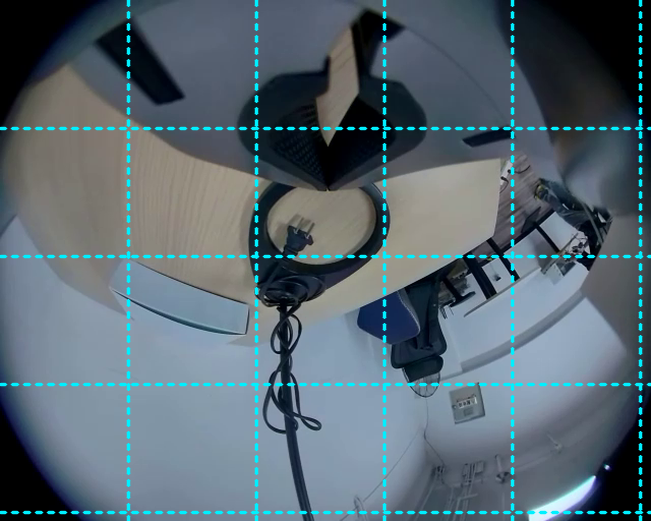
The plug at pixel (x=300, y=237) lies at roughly 14.7 centimetres from the camera.
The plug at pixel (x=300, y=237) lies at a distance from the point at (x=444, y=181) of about 16.6 centimetres.
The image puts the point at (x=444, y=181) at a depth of 13.0 centimetres.
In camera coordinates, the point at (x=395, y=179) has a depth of 12.8 centimetres.
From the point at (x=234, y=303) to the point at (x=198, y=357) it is 58.2 centimetres.
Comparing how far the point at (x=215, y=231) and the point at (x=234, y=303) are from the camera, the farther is the point at (x=234, y=303).
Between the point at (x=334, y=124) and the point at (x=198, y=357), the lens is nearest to the point at (x=334, y=124).
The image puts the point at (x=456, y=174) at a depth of 12.2 centimetres.
